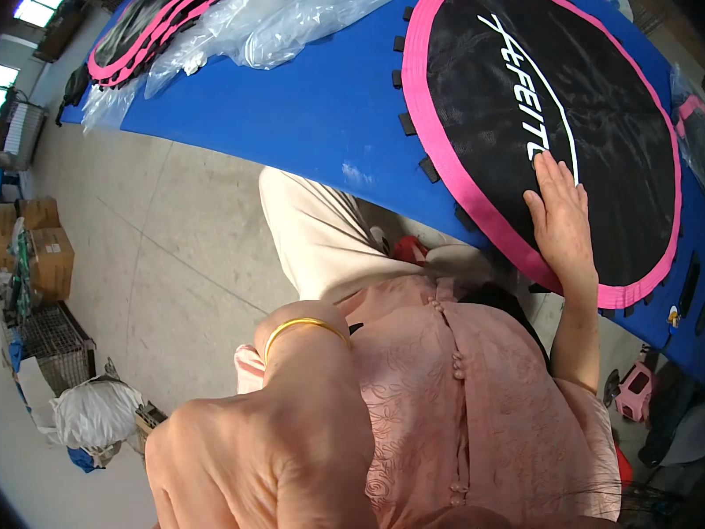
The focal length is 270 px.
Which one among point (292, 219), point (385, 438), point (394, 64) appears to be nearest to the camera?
point (385, 438)

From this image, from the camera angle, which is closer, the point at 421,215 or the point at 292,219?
the point at 421,215

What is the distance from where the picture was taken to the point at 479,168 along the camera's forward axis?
12.67 inches

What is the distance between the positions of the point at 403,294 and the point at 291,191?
0.899 ft

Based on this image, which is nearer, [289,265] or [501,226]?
[501,226]

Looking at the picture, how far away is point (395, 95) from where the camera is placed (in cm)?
32.3

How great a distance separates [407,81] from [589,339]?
440 mm

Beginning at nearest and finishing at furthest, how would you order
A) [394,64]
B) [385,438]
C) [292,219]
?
[385,438] < [394,64] < [292,219]

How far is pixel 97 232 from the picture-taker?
1.583 metres

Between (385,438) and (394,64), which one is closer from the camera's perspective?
(385,438)

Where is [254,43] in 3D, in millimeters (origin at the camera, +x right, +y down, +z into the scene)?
(-160, -359, 310)

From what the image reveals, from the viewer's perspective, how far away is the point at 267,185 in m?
0.504

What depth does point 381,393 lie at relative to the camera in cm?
20.3

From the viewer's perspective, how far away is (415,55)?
12.43 inches

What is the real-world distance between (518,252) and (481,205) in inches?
3.28

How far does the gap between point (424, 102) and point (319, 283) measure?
34.4cm

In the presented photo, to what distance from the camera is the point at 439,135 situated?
321mm

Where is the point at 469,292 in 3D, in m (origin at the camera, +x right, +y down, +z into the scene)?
(0.192, 0.045, 0.413)

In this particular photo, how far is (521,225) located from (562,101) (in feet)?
0.804

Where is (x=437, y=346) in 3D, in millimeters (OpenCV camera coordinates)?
(83, 81, 249)

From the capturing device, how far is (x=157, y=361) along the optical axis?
1.265m

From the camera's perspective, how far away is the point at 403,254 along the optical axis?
3.128ft

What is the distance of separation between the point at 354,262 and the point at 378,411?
30.4 centimetres
